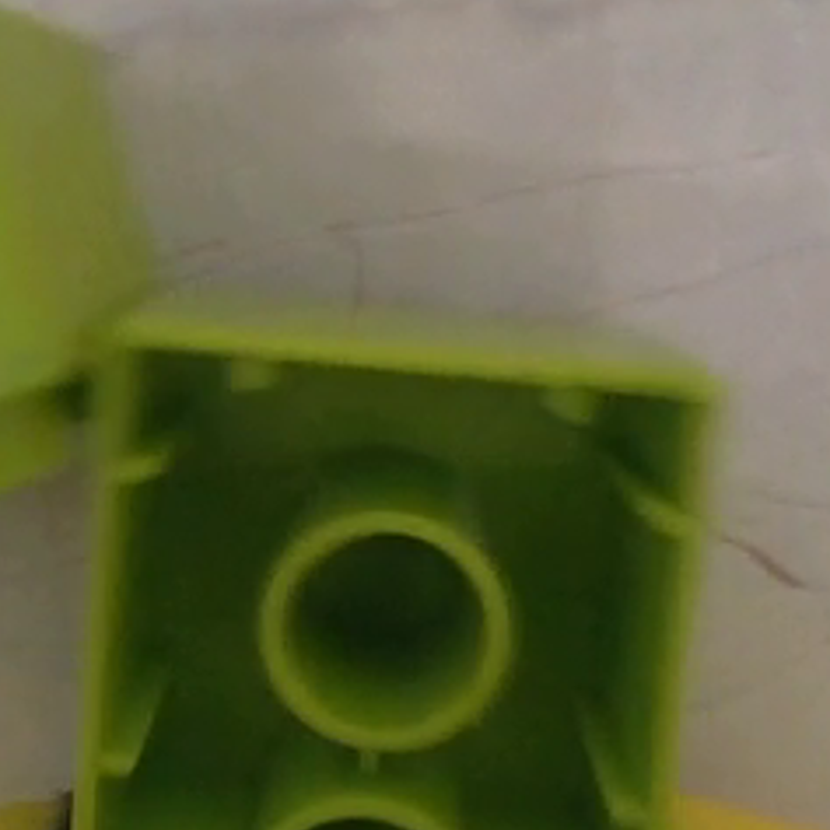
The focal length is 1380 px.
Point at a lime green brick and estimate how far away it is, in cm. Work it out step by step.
Position in the image: (379, 698)
Edges: (81, 741), (669, 769)
Apparent size = √((669 - 81)² + (769 - 741)²) = 589 px
Real size ≈ 3.2 cm
Depth = focal length · real size / apparent size = 1380 · 3.2 / 589 = 7.5 cm
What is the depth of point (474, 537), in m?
0.074
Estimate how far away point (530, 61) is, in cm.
9.0
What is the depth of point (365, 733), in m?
0.074
